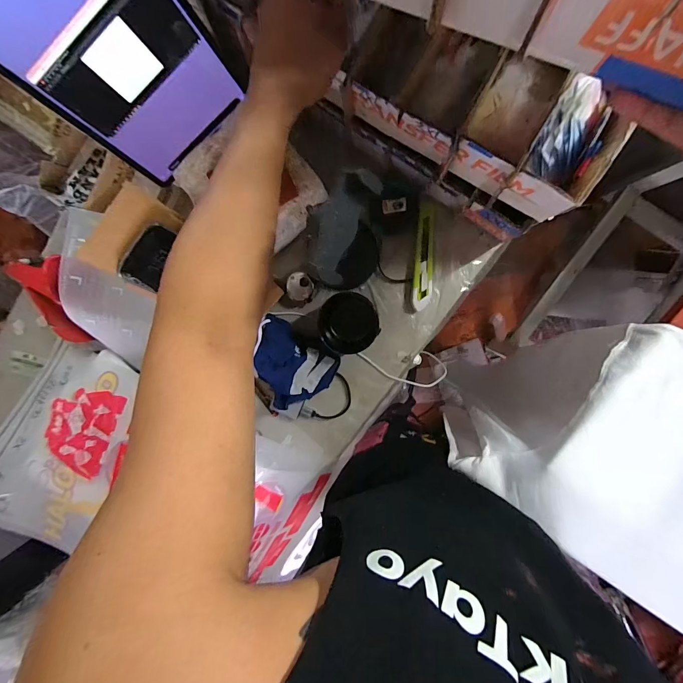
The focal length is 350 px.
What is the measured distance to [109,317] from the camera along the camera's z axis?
1.725 feet

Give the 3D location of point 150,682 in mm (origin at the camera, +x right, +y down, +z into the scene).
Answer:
(-72, 129, 134)

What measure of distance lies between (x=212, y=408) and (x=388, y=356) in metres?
0.361

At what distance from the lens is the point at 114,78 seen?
1.133 feet

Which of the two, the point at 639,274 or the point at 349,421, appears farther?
the point at 639,274

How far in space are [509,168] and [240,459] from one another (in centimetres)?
37.7

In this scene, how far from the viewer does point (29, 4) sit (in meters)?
0.282

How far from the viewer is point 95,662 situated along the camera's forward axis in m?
0.135

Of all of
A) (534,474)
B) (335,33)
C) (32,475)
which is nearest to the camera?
(335,33)

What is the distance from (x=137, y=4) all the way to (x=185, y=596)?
45.4 cm

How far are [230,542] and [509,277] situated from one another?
1266 mm

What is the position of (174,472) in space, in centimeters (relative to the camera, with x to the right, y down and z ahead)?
(-9.4, 7.4, 20.0)

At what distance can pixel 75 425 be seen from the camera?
1.761 feet

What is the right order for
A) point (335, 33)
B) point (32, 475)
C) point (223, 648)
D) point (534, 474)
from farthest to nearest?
point (32, 475)
point (534, 474)
point (335, 33)
point (223, 648)

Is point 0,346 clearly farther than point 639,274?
No

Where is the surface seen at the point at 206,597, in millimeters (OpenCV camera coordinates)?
(-62, 118, 163)

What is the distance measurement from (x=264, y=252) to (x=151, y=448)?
177mm

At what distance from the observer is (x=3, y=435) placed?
57.3 centimetres

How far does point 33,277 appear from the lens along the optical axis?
0.540 metres

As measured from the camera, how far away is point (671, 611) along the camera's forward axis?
0.401 meters

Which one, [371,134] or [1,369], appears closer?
[371,134]

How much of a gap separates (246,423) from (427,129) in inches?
13.64

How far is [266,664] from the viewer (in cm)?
15.8
